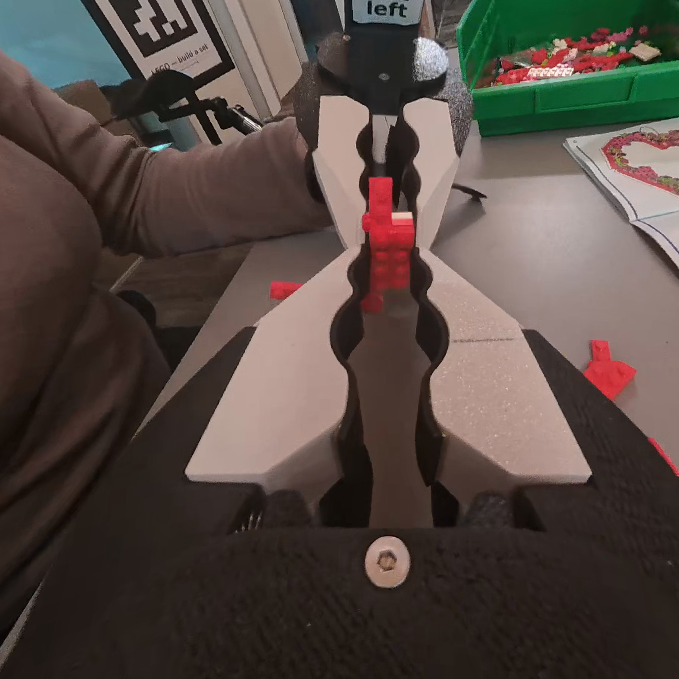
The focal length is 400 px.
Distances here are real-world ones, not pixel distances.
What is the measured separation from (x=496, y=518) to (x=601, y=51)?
598 millimetres

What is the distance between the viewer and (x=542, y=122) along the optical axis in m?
0.330

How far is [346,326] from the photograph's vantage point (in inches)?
4.05

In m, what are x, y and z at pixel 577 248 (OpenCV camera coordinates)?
(0.158, -0.061, 0.238)

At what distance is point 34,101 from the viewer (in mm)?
317

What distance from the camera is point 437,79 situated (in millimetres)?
190

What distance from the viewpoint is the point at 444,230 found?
0.294 meters

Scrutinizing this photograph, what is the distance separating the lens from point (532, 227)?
0.263 m

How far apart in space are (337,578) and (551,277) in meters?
0.232

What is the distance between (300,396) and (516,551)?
1.76 inches

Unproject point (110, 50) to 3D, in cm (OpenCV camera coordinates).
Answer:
(-110.8, -143.3, 194.0)

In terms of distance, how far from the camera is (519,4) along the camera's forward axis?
17.73 inches

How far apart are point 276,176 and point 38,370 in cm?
20.2

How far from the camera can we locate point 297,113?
0.187 meters

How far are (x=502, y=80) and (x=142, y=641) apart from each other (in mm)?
546

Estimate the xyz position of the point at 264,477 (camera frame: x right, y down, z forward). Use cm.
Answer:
(-1.1, 2.1, 7.0)

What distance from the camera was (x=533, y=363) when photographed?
82 millimetres
